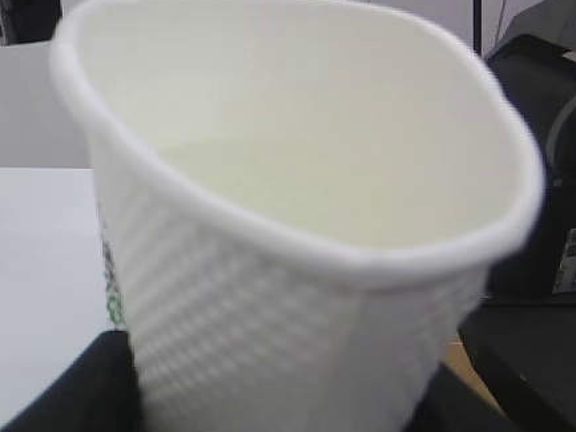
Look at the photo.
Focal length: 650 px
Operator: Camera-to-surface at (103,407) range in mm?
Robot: 94 mm
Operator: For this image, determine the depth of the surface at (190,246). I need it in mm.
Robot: 72 mm
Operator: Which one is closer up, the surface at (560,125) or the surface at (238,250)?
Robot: the surface at (238,250)
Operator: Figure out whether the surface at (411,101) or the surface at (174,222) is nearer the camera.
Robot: the surface at (174,222)
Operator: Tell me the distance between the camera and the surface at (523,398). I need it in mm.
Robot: 422 mm
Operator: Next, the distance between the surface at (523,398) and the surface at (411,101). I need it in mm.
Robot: 359 mm
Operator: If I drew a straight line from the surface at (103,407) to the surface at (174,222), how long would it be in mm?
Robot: 38 mm
